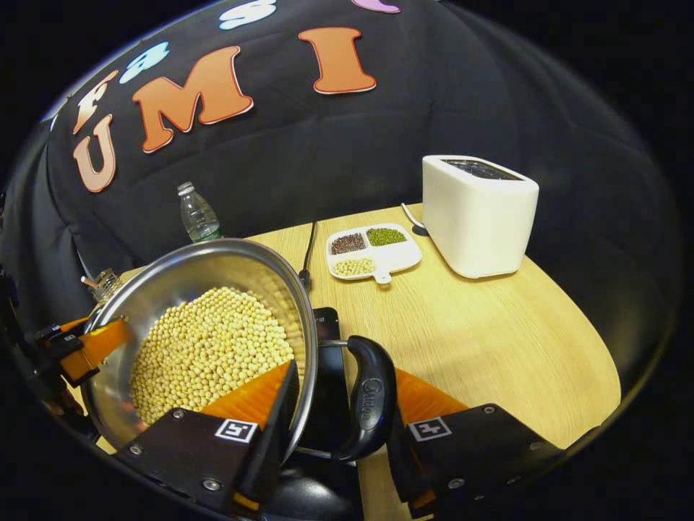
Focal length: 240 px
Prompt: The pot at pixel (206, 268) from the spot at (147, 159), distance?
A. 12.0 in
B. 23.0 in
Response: B. 23.0 in

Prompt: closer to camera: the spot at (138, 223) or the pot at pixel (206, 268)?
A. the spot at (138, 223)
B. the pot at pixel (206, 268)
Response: B. the pot at pixel (206, 268)

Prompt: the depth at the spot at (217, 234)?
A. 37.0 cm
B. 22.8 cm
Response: A. 37.0 cm

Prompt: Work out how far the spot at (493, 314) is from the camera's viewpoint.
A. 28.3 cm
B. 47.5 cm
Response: A. 28.3 cm

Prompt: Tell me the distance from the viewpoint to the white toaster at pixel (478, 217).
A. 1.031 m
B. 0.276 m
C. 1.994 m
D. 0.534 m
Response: B. 0.276 m

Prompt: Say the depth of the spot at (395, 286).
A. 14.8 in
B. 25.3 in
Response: A. 14.8 in

